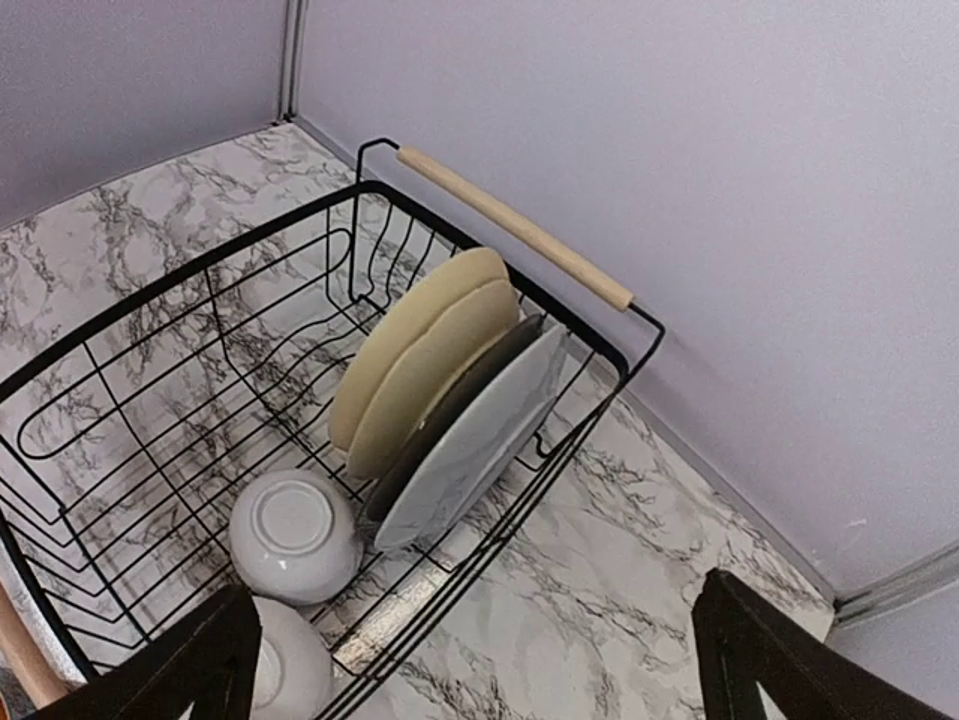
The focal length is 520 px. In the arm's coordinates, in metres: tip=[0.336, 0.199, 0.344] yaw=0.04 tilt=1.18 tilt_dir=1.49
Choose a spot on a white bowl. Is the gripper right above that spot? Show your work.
White bowl: at (294, 543)
Spot straight below the gripper: (359, 689)
Gap right in the image ≈ -0.058 m
Gap up in the image ≈ 0.094 m
Image right, in the arm's axes = (cos(yaw), sin(yaw)) = (cos(0.04), sin(0.04)) = (0.999, 0.040)
Image up, in the arm's axes = (-sin(yaw), cos(yaw)) = (-0.040, 0.999)
Move = gap right × image right + gap up × image up = -0.058 × (0.999, 0.040) + 0.094 × (-0.040, 0.999) = (-0.062, 0.092) m
New position = tip + move = (0.336, 0.199) + (-0.062, 0.092) = (0.274, 0.291) m
Length of the move = √((-0.062)² + 0.092²) = 0.111 m
Lined up (within 0.02 m)? 0.111 ≥ 0.02, so no
